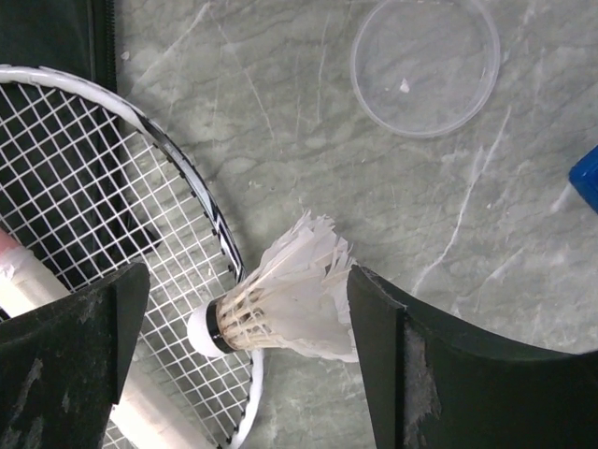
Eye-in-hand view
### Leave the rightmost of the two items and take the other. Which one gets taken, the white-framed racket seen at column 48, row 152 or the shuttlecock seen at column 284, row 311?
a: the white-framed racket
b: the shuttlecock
a

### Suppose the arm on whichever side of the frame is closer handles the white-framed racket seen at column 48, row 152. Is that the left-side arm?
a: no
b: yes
b

